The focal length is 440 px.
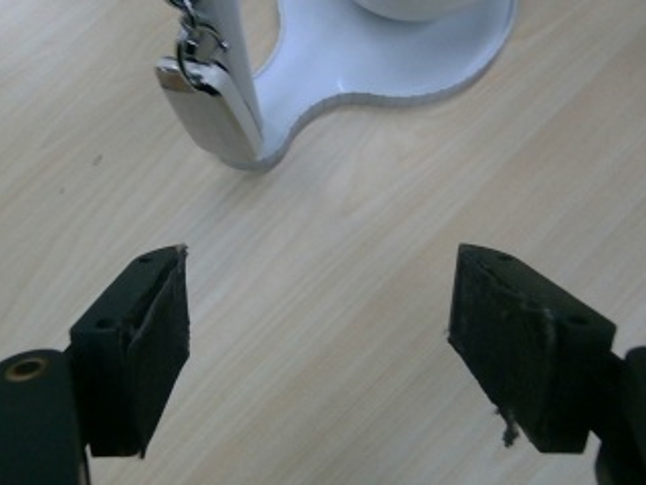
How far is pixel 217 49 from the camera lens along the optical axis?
0.616 feet

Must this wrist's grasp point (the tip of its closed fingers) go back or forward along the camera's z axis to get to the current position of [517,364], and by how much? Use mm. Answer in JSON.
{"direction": "back", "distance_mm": 33}

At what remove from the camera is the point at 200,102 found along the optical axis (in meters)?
0.203

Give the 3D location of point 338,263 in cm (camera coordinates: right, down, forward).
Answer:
(0.9, 1.4, 29.7)

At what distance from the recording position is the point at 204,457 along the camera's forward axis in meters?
0.272

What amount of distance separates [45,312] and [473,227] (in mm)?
296

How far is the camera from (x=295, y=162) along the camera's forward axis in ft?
1.011

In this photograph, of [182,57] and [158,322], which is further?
[182,57]

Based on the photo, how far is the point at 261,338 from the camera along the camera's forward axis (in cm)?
28.6

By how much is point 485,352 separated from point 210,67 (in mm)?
162

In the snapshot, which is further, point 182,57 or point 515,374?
point 182,57

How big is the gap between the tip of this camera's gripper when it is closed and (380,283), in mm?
187

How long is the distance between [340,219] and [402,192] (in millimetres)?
47

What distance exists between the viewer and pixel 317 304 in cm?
29.2

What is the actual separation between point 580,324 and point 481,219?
0.808 ft

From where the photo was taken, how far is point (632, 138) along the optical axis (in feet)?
1.055

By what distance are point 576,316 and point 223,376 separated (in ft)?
0.805

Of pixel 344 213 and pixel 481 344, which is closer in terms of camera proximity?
pixel 481 344

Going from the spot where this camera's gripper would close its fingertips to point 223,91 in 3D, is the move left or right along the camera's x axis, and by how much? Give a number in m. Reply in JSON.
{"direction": "left", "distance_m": 0.046}

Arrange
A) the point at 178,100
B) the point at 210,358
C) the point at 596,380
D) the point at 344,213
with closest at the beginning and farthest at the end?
the point at 596,380 < the point at 178,100 < the point at 210,358 < the point at 344,213

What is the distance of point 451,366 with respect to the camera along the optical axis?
289 millimetres

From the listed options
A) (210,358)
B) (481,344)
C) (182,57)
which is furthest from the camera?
(210,358)

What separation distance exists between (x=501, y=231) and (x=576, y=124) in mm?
96

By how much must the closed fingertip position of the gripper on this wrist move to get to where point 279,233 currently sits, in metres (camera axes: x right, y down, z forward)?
(-0.030, -0.014, 0.185)

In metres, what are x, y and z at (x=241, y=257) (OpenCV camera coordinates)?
(-0.056, 0.010, 0.295)

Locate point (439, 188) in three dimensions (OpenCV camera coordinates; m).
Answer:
(0.079, -0.037, 0.309)

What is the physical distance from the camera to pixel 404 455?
27.8 cm
